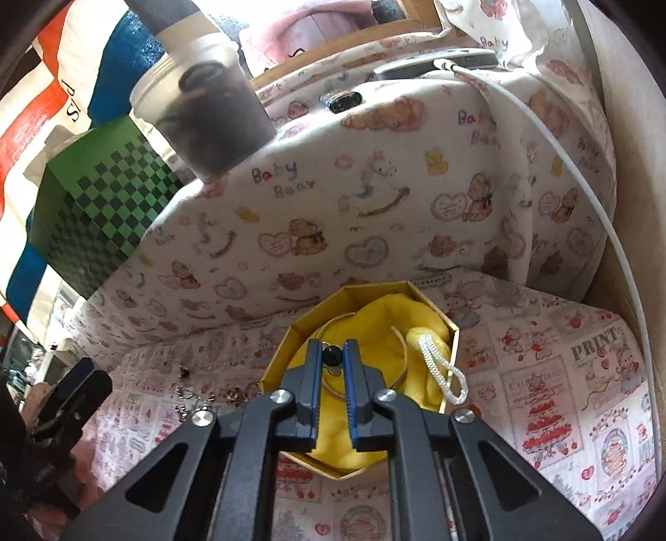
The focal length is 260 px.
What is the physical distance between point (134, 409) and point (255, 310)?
0.250m

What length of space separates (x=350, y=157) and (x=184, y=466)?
0.156 m

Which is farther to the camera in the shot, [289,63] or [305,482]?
[289,63]

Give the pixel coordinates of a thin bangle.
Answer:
(399,345)

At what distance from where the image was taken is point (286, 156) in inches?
5.44

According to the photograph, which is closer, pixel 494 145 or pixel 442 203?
pixel 494 145

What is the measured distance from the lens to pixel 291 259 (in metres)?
0.205

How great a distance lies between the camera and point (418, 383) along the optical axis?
4.72 inches

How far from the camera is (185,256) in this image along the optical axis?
20.4cm

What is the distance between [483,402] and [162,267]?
0.950 ft

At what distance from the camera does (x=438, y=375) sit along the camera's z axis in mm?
95

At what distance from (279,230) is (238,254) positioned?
0.047m

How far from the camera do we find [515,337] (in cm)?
14.4

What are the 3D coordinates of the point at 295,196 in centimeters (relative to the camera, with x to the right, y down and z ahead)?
(-2.3, -5.4, 15.6)

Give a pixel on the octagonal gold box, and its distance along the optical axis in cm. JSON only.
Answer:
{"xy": [291, 337], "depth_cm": 18.1}

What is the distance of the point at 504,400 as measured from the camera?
0.391 feet

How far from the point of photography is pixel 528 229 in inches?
5.38

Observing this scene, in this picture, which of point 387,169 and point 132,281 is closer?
point 387,169

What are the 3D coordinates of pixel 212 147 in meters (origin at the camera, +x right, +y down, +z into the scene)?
(-0.086, -0.096, 0.151)
